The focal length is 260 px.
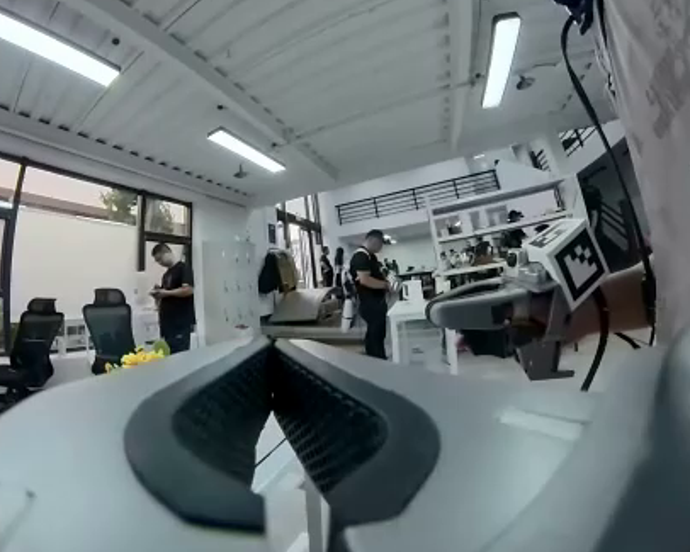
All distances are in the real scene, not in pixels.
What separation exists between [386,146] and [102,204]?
164.50 inches

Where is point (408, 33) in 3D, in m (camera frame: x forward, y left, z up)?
(1.521, -0.651, 1.843)

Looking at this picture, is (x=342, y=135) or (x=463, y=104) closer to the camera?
(x=463, y=104)

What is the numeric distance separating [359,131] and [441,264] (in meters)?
1.990

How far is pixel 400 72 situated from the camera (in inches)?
78.82

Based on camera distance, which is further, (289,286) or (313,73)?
(289,286)

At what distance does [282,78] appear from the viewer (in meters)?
1.779

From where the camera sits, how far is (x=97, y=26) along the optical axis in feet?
2.044

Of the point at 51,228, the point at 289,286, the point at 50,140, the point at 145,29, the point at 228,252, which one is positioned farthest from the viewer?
the point at 289,286

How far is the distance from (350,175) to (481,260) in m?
2.366

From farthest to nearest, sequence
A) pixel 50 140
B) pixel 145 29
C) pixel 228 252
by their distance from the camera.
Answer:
1. pixel 228 252
2. pixel 50 140
3. pixel 145 29

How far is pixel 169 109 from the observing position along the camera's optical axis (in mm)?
1732

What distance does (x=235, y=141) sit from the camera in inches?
81.02

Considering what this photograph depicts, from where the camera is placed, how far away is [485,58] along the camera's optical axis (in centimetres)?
191.5

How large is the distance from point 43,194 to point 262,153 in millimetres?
2698

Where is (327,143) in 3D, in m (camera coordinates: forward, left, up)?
(3.192, 0.176, 1.780)

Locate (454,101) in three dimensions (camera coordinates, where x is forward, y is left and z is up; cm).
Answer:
(242.0, -131.5, 179.9)

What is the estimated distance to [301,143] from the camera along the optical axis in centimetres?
296.0

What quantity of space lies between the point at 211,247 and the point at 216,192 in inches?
41.45

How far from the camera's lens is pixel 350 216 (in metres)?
5.632

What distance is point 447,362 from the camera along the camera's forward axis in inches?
122.07

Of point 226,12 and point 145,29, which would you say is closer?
point 145,29

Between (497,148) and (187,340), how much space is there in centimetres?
472.7
